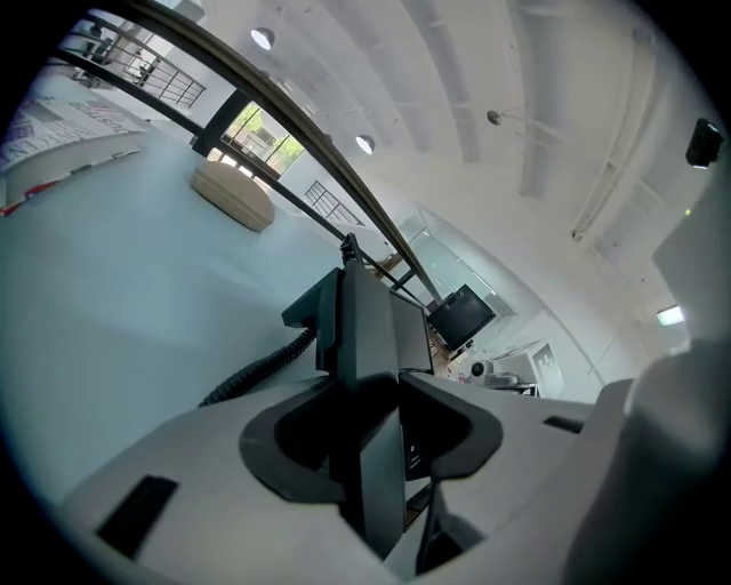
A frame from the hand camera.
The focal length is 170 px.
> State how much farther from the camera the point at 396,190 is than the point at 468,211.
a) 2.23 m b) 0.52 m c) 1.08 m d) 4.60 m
c) 1.08 m
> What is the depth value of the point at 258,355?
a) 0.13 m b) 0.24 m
a) 0.13 m
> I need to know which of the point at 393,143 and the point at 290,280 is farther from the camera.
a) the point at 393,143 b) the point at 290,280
a) the point at 393,143
